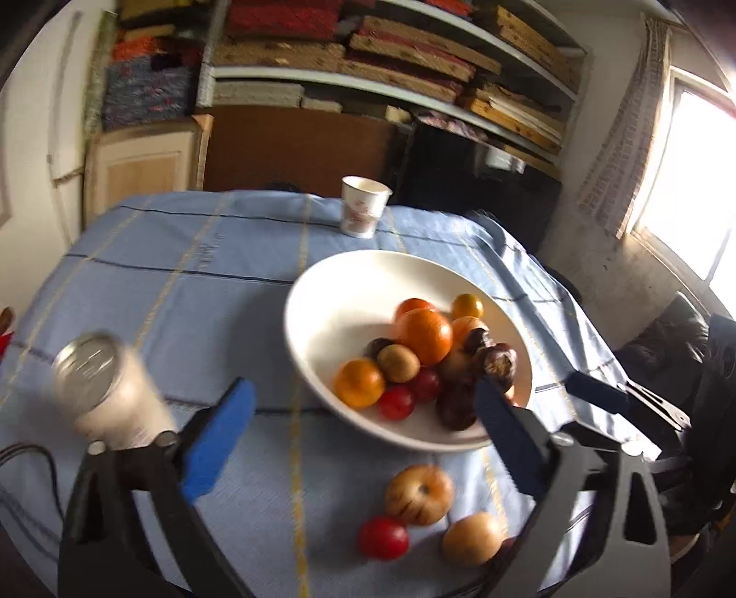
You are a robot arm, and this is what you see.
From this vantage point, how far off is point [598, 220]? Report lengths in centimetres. 104.7cm
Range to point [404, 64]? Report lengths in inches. 35.2in
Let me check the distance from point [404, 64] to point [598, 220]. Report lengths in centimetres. 122.0cm
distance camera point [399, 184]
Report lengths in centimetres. 114.5cm
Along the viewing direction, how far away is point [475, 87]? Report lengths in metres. 1.016m
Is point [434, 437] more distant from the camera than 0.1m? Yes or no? yes
